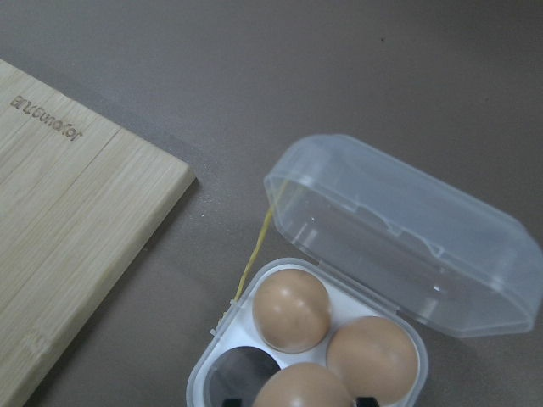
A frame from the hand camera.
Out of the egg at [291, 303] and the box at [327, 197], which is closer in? box
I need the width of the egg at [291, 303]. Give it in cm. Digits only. 4.0
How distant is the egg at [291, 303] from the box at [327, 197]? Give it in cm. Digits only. 8.4
